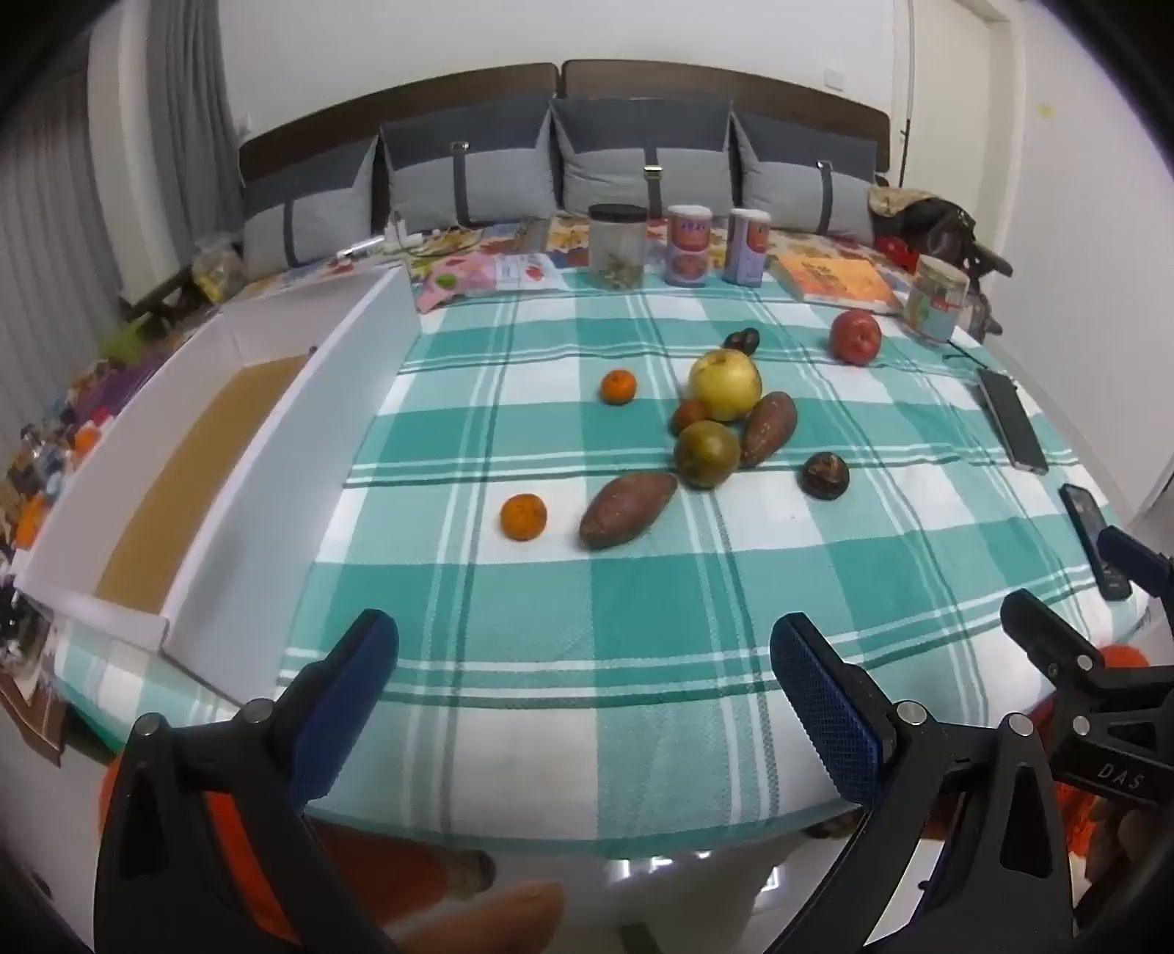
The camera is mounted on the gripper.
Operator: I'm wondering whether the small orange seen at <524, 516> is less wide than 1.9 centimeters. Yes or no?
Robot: No.
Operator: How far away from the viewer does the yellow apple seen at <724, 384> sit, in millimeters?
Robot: 349 millimeters.
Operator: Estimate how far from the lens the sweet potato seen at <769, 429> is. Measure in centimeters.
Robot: 33.5 centimeters.
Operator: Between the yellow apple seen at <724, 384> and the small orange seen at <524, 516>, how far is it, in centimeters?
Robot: 19.2 centimeters.
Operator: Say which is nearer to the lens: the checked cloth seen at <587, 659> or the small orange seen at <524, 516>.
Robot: The checked cloth.
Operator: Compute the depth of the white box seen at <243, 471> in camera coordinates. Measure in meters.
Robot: 0.218 meters.
